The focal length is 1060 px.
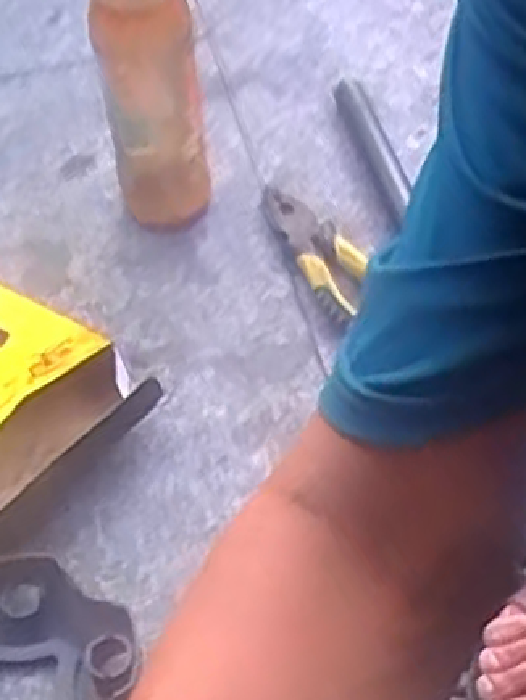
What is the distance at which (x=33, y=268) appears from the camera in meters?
0.74

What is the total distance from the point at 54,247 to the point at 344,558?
49.9cm

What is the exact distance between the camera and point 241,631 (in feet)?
0.96

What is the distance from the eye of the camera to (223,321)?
28.10 inches

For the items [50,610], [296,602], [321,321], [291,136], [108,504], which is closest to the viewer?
[296,602]

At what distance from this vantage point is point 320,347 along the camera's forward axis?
0.69m

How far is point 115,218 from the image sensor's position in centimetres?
77.2

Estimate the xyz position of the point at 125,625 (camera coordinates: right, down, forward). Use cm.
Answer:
(-7.2, 14.4, 54.5)

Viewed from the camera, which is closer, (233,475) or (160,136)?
(233,475)

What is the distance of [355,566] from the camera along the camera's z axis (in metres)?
0.30

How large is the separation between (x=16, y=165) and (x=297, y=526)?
0.56m

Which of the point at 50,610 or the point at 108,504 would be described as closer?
the point at 50,610

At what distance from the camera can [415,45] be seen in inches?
34.30

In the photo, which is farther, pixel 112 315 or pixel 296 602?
pixel 112 315

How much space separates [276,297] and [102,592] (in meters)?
0.24

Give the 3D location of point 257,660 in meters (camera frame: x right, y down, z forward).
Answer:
(-0.002, 0.085, 0.284)

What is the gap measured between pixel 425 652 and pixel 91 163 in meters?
0.59

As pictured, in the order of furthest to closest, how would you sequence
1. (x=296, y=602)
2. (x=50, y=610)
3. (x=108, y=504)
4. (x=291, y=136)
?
(x=291, y=136), (x=108, y=504), (x=50, y=610), (x=296, y=602)

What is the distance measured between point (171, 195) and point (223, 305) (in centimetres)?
9.2

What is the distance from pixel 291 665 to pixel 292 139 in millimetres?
583

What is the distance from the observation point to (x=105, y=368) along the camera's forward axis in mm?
626

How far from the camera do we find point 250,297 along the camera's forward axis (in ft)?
2.37

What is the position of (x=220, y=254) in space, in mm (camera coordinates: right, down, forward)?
(-30, -67, 748)
